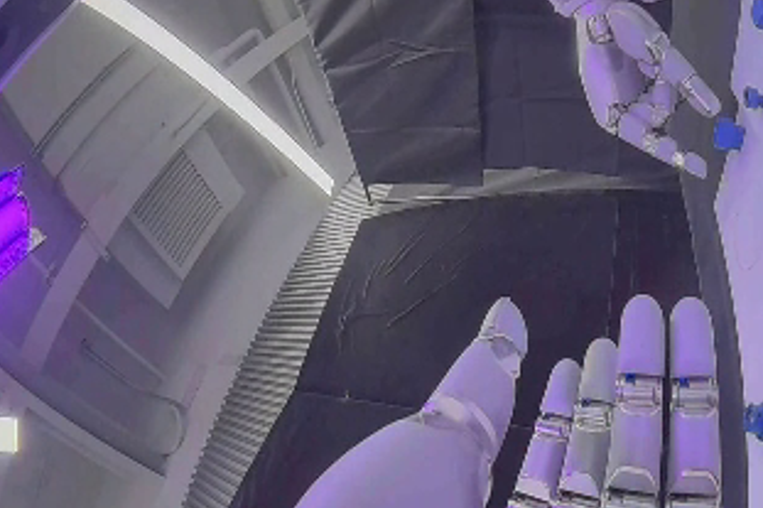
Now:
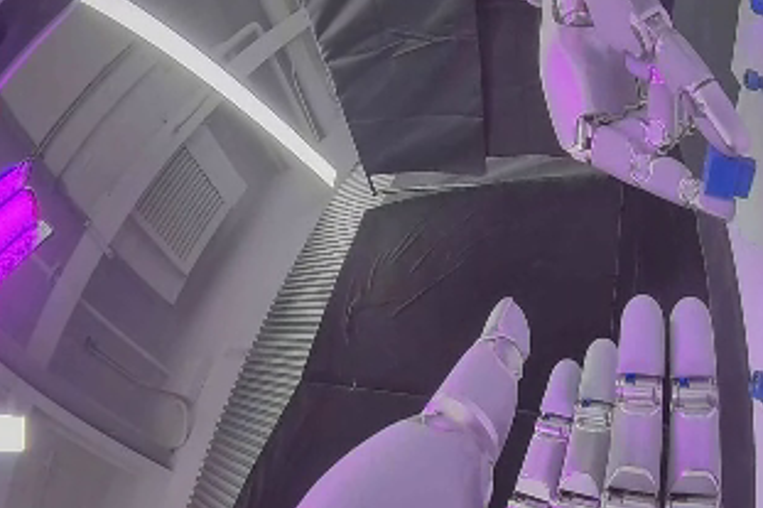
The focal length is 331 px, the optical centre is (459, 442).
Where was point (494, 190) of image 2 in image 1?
[490, 202]
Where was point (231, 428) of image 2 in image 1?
[224, 435]
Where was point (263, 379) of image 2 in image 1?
[257, 386]
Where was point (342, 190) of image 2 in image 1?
[338, 200]
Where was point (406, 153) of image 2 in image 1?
[403, 163]
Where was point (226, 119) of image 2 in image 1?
[225, 124]
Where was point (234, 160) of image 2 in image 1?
[232, 166]
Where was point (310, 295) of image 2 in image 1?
[306, 303]
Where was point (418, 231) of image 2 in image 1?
[414, 243]
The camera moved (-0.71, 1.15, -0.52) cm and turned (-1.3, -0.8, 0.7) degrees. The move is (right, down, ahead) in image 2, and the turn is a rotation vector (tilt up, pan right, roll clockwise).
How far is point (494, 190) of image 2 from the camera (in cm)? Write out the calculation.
Same point in image 1: (490, 202)
Lens distortion: too large to triangulate
Estimated depth ~ 111.8 cm
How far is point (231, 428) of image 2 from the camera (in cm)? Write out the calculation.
Same point in image 1: (224, 435)
Lens distortion: too large to triangulate
Estimated depth ~ 131.9 cm
